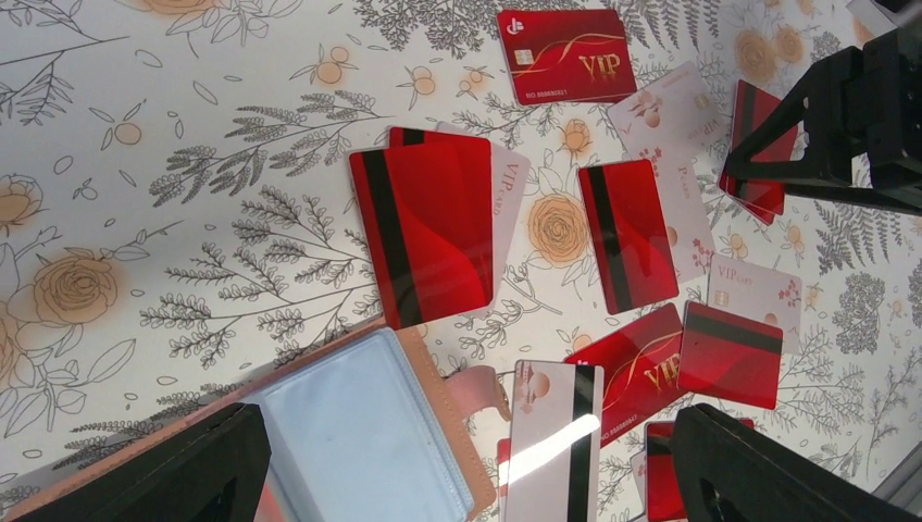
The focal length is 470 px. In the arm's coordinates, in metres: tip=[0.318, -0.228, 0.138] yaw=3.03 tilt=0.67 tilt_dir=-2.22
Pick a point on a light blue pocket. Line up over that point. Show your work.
Light blue pocket: at (363, 464)
Spot straight below the gripper: (369, 372)
Offset right in the image ≈ -0.002 m
Offset up in the image ≈ -0.038 m
Image right, in the arm's axes = (cos(yaw), sin(yaw)) = (cos(3.03), sin(3.03)) = (-0.994, 0.111)
Image up, in the arm's axes = (-sin(yaw), cos(yaw)) = (-0.111, -0.994)
Move = offset right * image right + offset up * image up = -0.002 * (-0.994, 0.111) + (-0.038) * (-0.111, -0.994) = (0.006, 0.038) m
Target = tip + move = (0.318, -0.228) + (0.006, 0.038) = (0.324, -0.190) m
Distance to move = sqrt(0.006^2 + 0.038^2) = 0.038 m
Lined up before the move (within 0.02 m)? 0.038 >= 0.02, so no
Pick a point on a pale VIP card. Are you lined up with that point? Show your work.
Pale VIP card: at (551, 492)
Spot straight below the gripper: (369, 372)
Offset right in the image ≈ 0.097 m
Offset up in the image ≈ -0.067 m
Image right, in the arm's axes = (cos(yaw), sin(yaw)) = (cos(3.03), sin(3.03)) = (-0.994, 0.111)
Image up, in the arm's axes = (-sin(yaw), cos(yaw)) = (-0.111, -0.994)
Move = offset right * image right + offset up * image up = 0.097 * (-0.994, 0.111) + (-0.067) * (-0.111, -0.994) = (-0.089, 0.077) m
Target = tip + move = (0.318, -0.228) + (-0.089, 0.077) = (0.229, -0.151) m
Distance to move = sqrt((-0.089)^2 + 0.077^2) = 0.118 m
Lined up (within 0.02 m)? 0.118 >= 0.02, so no
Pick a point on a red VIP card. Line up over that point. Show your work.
Red VIP card: at (564, 46)
Spot straight below the gripper: (369, 372)
Offset right in the image ≈ 0.112 m
Offset up in the image ≈ 0.179 m
Image right, in the arm's axes = (cos(yaw), sin(yaw)) = (cos(3.03), sin(3.03)) = (-0.994, 0.111)
Image up, in the arm's axes = (-sin(yaw), cos(yaw)) = (-0.111, -0.994)
Move = offset right * image right + offset up * image up = 0.112 * (-0.994, 0.111) + 0.179 * (-0.111, -0.994) = (-0.131, -0.165) m
Target = tip + move = (0.318, -0.228) + (-0.131, -0.165) = (0.187, -0.393) m
Distance to move = sqrt((-0.131)^2 + (-0.165)^2) = 0.211 m
Lined up before the move (within 0.02 m)? 0.211 >= 0.02, so no
